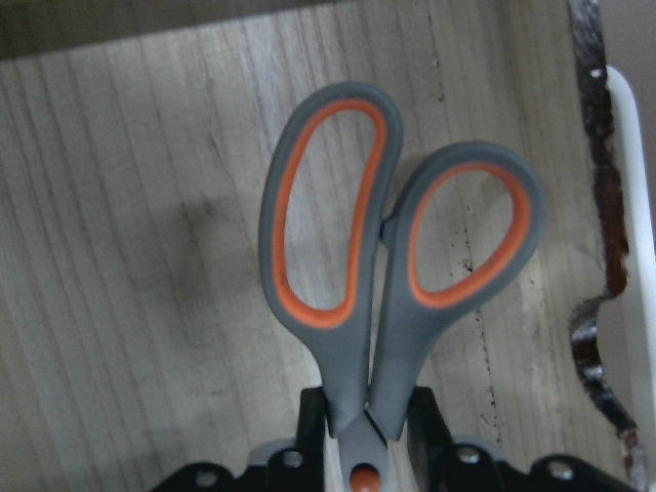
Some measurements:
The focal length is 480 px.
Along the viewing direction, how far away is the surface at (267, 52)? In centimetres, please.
18.1 centimeters

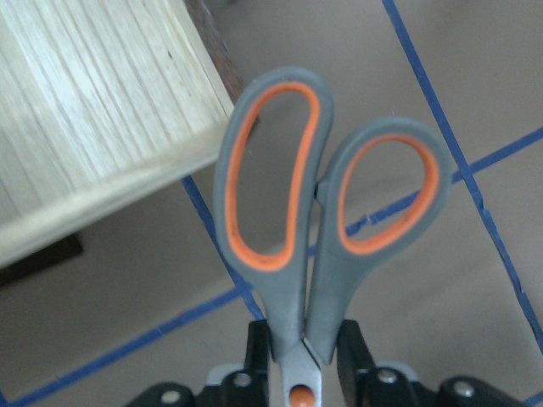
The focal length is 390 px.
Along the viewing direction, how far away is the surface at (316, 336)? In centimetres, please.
14.8 centimeters

